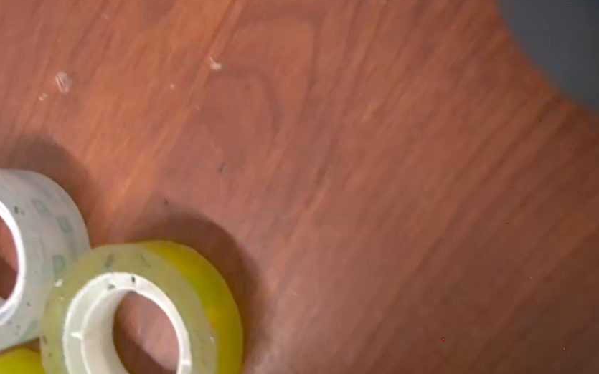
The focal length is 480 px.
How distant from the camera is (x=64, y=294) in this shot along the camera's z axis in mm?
113

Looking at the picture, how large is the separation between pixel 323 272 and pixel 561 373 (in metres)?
0.055

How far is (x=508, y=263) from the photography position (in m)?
0.106

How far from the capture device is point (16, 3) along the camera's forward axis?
0.141 meters

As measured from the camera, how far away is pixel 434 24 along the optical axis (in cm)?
11.2

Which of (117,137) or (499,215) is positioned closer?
(499,215)

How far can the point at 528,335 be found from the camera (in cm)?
10.4

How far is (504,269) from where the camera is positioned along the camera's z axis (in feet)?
0.347

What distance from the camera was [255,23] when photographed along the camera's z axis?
12.3 centimetres

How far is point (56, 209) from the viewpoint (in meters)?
0.127

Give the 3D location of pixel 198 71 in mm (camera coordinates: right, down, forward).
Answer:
(-26, -26, 126)

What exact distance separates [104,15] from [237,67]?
4.1cm

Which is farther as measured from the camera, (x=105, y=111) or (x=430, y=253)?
(x=105, y=111)

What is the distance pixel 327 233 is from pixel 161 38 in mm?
63

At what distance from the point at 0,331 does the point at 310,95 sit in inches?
3.80

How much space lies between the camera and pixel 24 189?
12.4cm

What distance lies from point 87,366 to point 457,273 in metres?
0.092

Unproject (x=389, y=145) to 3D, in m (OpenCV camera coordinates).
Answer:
(0.020, -0.008, 0.113)

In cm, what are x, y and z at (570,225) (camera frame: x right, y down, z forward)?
(5.5, 0.8, 10.3)

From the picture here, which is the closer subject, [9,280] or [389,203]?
[389,203]
